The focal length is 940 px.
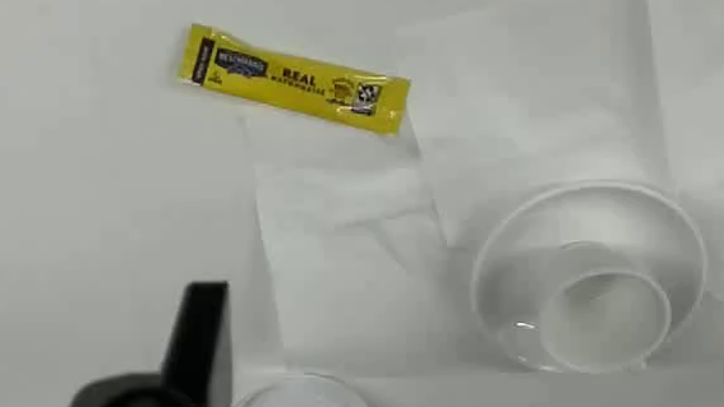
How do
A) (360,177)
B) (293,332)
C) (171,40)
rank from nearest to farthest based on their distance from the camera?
1. (171,40)
2. (360,177)
3. (293,332)

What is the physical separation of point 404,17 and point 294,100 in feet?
0.219

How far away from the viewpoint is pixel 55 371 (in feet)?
1.783

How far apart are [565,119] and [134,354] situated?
27.6 cm

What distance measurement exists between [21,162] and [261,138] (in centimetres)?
12.4

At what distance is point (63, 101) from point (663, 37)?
0.291 metres

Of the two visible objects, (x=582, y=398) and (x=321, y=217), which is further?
(x=582, y=398)

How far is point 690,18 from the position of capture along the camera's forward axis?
43.7 centimetres

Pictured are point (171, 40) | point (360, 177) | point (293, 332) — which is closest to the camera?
point (171, 40)

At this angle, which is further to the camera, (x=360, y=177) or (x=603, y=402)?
(x=603, y=402)

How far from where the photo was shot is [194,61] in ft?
1.465

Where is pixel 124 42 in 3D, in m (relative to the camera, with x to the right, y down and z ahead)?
(-0.115, -0.078, 0.447)

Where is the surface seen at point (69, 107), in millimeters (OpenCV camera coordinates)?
(-147, -48, 463)

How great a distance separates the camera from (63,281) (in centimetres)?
50.8

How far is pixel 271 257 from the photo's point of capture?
0.503m

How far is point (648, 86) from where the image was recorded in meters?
0.456

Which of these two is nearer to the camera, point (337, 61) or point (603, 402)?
point (337, 61)

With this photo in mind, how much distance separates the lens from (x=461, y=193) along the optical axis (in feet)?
1.590

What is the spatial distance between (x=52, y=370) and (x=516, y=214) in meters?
0.284

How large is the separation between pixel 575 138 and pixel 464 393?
0.169 m

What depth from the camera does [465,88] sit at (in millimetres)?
458

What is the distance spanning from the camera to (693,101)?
45.8 centimetres

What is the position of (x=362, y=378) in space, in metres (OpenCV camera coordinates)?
(-0.001, 0.101, 0.540)
